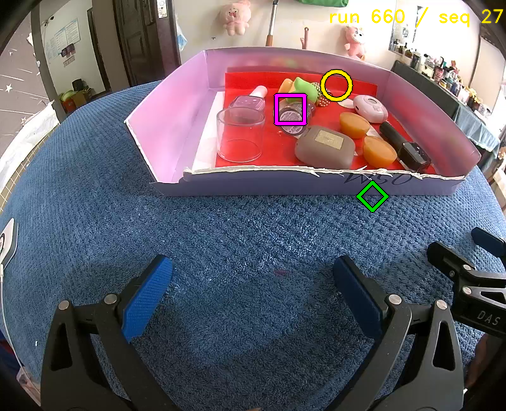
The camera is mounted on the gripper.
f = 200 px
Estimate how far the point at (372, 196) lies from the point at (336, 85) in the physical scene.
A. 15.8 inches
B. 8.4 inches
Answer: B.
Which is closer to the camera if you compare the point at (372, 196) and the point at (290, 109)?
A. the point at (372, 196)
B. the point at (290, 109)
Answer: A.
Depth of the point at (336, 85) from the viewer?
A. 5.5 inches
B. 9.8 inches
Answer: B.
